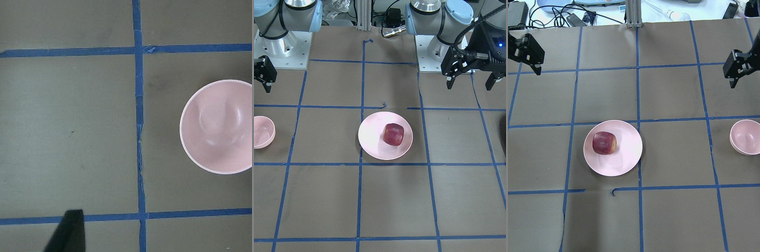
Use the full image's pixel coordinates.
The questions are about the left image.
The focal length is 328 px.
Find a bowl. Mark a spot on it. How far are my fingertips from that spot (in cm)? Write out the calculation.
Where the fingertips would meet: pixel (181, 215), depth: about 16.0 cm
Bowl: pixel (228, 126), depth: about 45.2 cm
Ahead = object depth - fingertip depth = 45.2 - 16.0 = 29.2 cm
Right of the fingertips: about 8.6 cm
Down from the fingertips: about -1.8 cm
Distance = sqrt(ahead^2 + right^2 + down^2) = sqrt(29.2^2 + 8.6^2 + (-1.8)^2) = 30.5 cm
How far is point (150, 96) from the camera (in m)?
0.446
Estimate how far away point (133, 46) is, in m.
0.433
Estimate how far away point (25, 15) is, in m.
0.420
